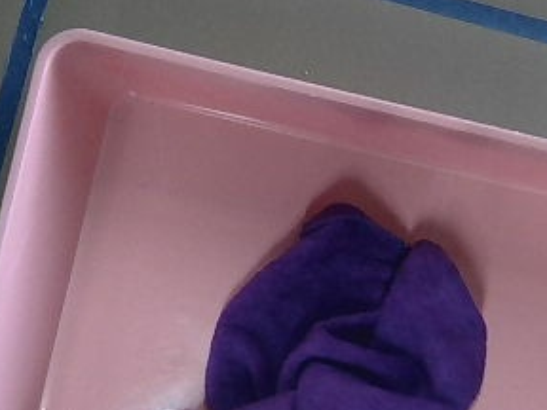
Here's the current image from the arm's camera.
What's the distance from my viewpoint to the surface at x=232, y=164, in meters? ~0.400 meters
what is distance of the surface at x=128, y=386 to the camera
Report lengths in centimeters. ~40.0 centimeters
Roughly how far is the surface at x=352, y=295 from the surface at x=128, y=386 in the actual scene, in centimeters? ~10.9 centimeters
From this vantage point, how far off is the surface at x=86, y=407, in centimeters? ~39.9 centimeters
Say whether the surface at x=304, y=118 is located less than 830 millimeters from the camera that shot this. yes
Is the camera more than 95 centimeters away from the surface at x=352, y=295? no
